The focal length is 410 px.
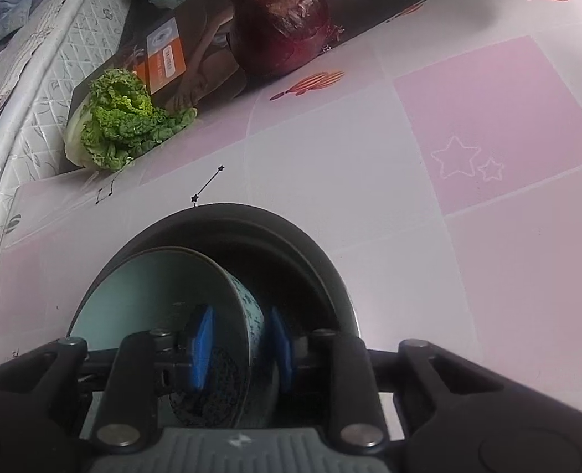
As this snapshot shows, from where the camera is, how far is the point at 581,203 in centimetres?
16.0

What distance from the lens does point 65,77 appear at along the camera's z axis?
2.525ft

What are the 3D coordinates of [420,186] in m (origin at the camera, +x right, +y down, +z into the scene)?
(0.067, -0.025, 0.205)

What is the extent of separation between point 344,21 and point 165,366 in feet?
1.265

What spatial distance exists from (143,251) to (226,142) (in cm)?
13.2

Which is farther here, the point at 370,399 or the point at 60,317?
the point at 60,317

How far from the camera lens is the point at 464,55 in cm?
22.4

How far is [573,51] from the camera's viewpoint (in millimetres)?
190

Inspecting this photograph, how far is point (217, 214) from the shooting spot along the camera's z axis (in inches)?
7.24

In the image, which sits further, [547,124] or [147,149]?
[147,149]

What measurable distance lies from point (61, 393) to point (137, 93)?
0.407 meters

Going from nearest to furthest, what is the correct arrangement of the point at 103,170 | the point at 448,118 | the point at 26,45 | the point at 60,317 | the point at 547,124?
the point at 547,124, the point at 448,118, the point at 60,317, the point at 103,170, the point at 26,45

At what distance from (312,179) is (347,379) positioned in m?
0.172

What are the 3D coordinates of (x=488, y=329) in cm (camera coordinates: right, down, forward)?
(8.6, 4.0, 16.1)

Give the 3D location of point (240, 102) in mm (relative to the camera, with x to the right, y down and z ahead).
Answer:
(-43, -117, 348)

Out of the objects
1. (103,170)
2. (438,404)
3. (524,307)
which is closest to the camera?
(438,404)

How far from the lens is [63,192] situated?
43.2 cm

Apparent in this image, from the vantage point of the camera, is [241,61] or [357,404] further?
[241,61]

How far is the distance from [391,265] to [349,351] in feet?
0.366

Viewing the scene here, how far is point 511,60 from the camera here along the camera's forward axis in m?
0.208

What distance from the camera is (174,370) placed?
90mm

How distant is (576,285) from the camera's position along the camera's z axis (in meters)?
0.149

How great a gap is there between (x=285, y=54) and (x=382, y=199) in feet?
0.598
